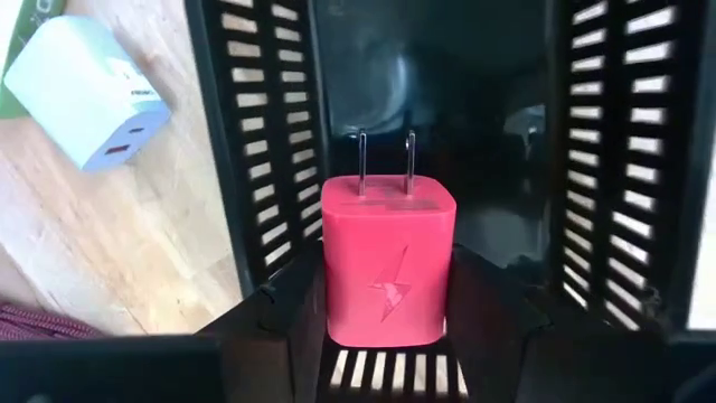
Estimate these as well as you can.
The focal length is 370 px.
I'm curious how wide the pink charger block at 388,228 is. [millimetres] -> ~31 millimetres
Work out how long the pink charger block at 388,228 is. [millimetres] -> ~47 millimetres
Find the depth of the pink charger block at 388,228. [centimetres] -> ~8.6 centimetres
